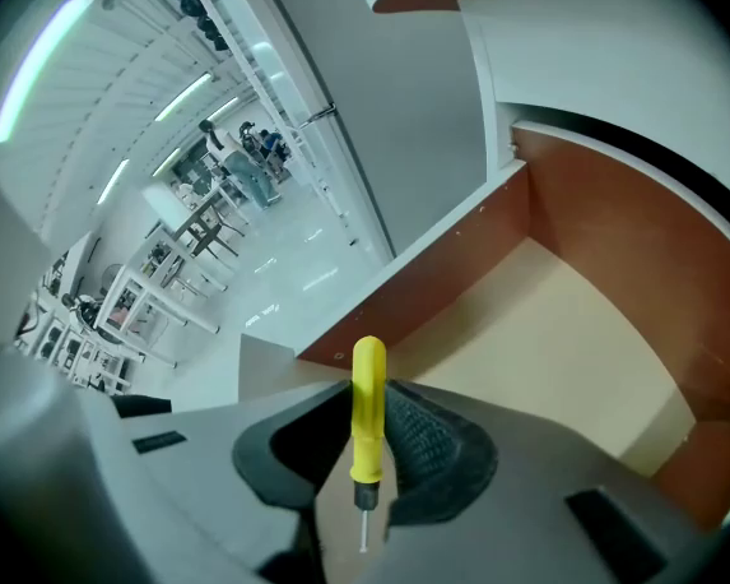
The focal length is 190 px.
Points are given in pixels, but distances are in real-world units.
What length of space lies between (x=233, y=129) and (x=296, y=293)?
4902 millimetres

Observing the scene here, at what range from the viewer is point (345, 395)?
0.324ft

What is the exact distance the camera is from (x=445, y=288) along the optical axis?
0.187 m

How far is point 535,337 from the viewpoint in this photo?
143 mm

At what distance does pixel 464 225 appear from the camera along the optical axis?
5.44 inches

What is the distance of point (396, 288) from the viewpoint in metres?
0.163

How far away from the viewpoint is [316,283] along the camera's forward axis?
1.144 m

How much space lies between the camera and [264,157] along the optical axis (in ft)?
11.060

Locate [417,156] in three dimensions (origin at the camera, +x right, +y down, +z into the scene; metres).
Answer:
(0.138, -0.364, 0.442)

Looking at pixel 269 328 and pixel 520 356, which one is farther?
pixel 269 328

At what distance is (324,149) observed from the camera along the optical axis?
411 mm

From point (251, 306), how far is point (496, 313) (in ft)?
4.847

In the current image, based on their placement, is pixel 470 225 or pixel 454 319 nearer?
pixel 470 225

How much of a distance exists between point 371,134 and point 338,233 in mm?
968

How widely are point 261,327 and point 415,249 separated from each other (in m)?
1.229

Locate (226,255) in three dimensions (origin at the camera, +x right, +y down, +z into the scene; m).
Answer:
(-1.780, -0.457, 2.160)

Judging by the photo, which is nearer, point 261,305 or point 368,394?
point 368,394

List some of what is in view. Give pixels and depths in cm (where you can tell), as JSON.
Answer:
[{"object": "yellow-handled screwdriver", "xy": [368, 402], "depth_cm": 10.3}, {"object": "open wooden drawer", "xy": [566, 338]}]
